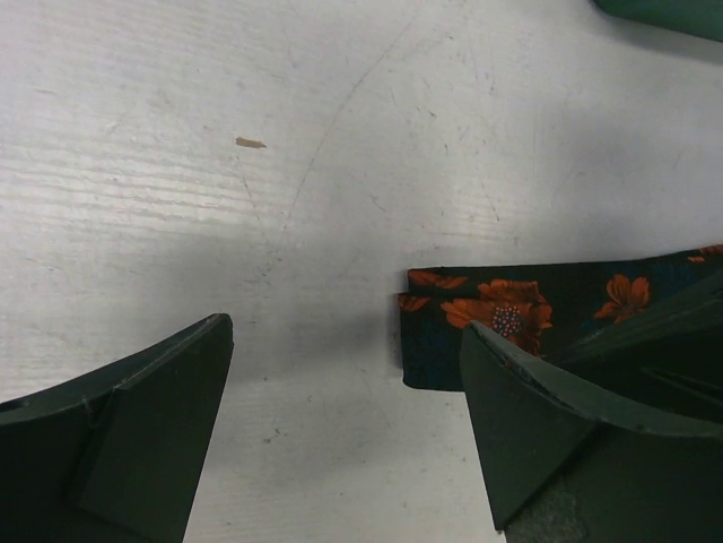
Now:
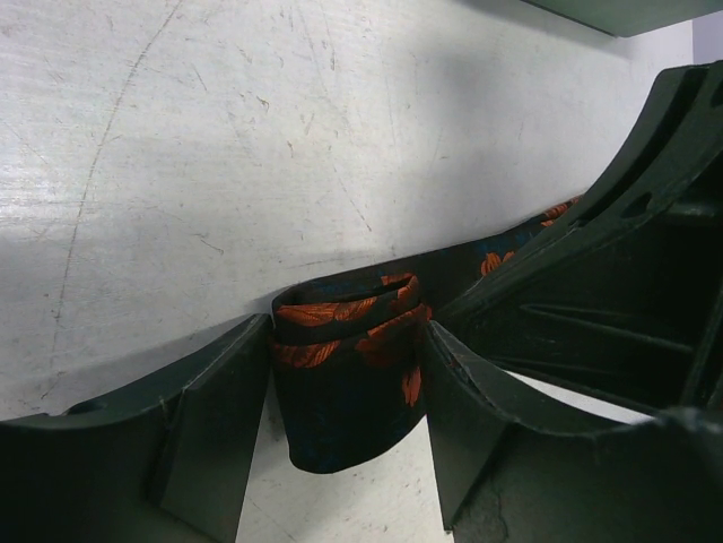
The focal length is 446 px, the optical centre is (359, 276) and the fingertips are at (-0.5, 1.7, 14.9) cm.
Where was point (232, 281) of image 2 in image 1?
[387, 231]
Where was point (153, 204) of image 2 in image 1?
[348, 171]
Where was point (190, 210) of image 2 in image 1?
[369, 180]
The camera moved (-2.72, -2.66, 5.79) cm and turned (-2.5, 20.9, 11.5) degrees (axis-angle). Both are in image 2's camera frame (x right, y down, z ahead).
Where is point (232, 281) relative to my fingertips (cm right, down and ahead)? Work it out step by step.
In image 1: (387, 231)
Lens distortion: small
Corrected for the turn = (387, 231) rotated by (2.5, -20.9, -11.5) degrees = (208, 221)
Shift in y = 221 - 281 = -60 px
Pixels from centre = 221 - 276 = -55 px
Depth = (focal length * move down - pixels from centre * move ahead) / shift = (446 * (-2.66) - (-55) * 5.79) / (-60) = (-1186.36 - (-318.45)) / (-60) = -867.91 / (-60) = 14.5 cm
Right of the camera = (x - centre x) * depth / focal length = (232 - 359) * 14.5 / 446 = -4.1 cm
Down from the camera = (y - centre y) * depth / focal length = (281 - 276) * 14.5 / 446 = 0.2 cm
From the fingertips = (right, down, depth) - fingertips = (-4.1, 0.2, 14.5) - (-0.5, 1.7, 14.9) = (-3.6, -1.5, -0.4) cm
Between the fingers? maybe
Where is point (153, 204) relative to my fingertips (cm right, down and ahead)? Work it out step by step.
In image 1: (348, 171)
Lens distortion: small
Corrected for the turn = (348, 171) rotated by (2.5, -20.9, -11.5) degrees = (150, 162)
Shift in y = 162 - 204 = -42 px
Pixels from centre = 162 - 276 = -114 px
Depth = (focal length * move down - pixels from centre * move ahead) / shift = (446 * (-2.66) - (-114) * 5.79) / (-42) = (-1186.36 - (-660.06)) / (-42) = -526.3 / (-42) = 12.5 cm
Right of the camera = (x - centre x) * depth / focal length = (153 - 359) * 12.5 / 446 = -5.8 cm
Down from the camera = (y - centre y) * depth / focal length = (204 - 276) * 12.5 / 446 = -2.0 cm
From the fingertips = (right, down, depth) - fingertips = (-5.8, -2.0, 12.5) - (-0.5, 1.7, 14.9) = (-5.3, -3.7, -2.4) cm
Between the fingers? no
